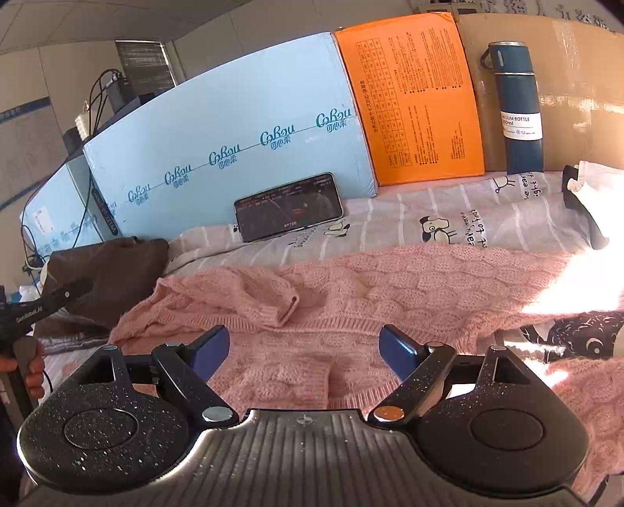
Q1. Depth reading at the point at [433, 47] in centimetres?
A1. 32.9

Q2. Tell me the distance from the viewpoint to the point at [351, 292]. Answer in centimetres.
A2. 24.6

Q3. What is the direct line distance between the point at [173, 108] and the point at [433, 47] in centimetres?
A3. 41.8

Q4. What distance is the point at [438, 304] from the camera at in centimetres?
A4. 20.4

